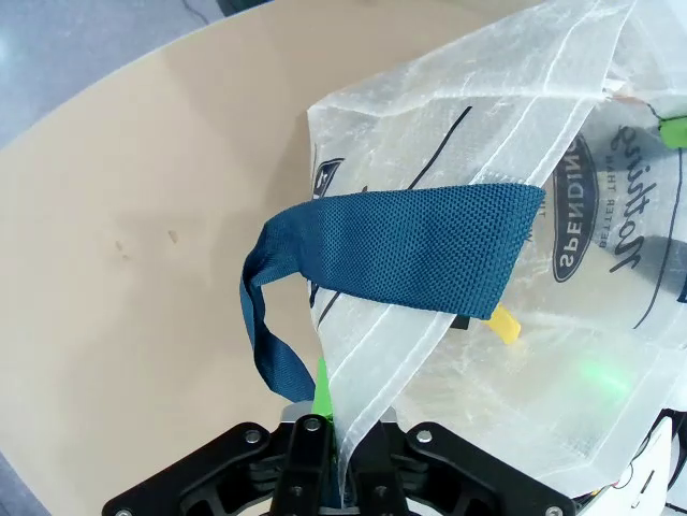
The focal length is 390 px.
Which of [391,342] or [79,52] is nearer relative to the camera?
[391,342]

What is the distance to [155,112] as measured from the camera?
0.34 meters

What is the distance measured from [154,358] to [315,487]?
0.35m

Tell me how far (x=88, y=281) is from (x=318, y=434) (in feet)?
1.17

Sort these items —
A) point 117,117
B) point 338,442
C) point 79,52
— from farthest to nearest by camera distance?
1. point 79,52
2. point 117,117
3. point 338,442

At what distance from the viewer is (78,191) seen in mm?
322

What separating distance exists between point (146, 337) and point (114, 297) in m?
0.05

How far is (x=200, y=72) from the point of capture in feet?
1.13

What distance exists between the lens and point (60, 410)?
1.087ft

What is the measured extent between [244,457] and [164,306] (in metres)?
0.32

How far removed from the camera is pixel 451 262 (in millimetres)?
92

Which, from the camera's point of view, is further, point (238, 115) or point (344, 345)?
point (238, 115)

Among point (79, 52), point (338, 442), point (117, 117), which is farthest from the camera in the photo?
point (79, 52)

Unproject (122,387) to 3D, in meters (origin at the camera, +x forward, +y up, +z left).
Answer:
(0.352, -0.115, 0.242)

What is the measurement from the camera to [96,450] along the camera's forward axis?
13.59 inches

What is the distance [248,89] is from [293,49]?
0.07 meters

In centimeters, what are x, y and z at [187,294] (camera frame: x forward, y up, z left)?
(36.5, -1.5, 16.4)

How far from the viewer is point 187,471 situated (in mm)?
79

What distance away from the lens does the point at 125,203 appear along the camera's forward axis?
33.8 cm

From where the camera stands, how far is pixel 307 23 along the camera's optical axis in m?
0.37

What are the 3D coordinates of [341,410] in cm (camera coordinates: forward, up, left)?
(10.4, -3.7, 0.3)

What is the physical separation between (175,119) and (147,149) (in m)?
0.04

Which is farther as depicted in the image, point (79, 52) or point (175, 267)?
point (79, 52)
